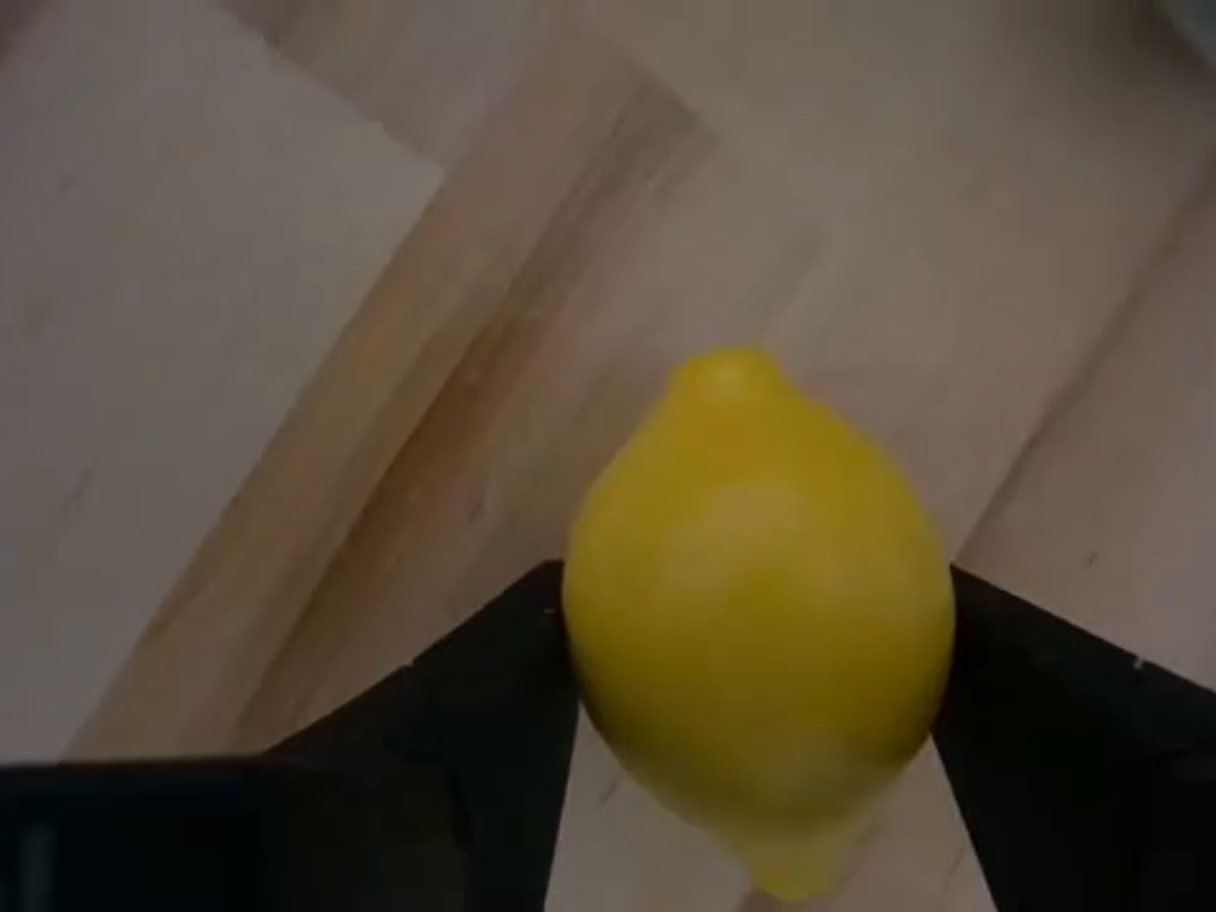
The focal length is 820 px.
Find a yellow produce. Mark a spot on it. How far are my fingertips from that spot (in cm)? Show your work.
Where the fingertips would meet: pixel (747, 607), depth ≈ 11.0 cm
Yellow produce: pixel (758, 596), depth ≈ 7.9 cm
Forward = object depth - fingertip depth = 7.9 - 11.0 = -3.1 cm
Right of the fingertips ≈ -0.2 cm
Down from the fingertips ≈ -0.6 cm
Straight-line distance = sqrt(forward^2 + right^2 + down^2) = sqrt((-3.1)^2 + (-0.2)^2 + (-0.6)^2) = 3.2 cm
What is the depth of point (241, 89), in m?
0.092
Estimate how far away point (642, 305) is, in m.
0.109
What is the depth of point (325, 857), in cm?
4.2
